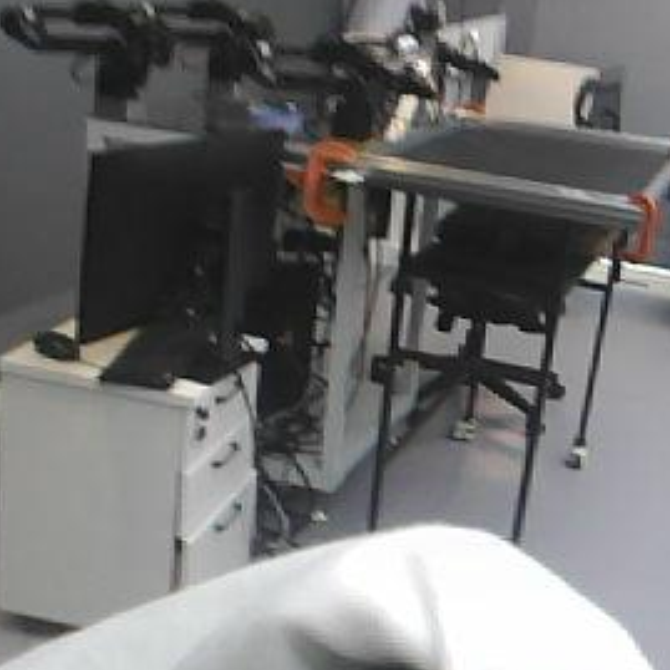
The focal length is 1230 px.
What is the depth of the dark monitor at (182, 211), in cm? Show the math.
True size ~ 40.1 cm
Edge pixels: (169, 341), (190, 140)
Apparent size = sqrt((190 - 169)**2 + (341 - 140)**2) = 202 px
Depth = focal length * true size / apparent size = 1230 * 40.1 / 202 = 244.2 cm
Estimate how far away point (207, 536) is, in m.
2.533
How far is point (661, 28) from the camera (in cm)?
435.6
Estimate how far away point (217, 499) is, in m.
2.530
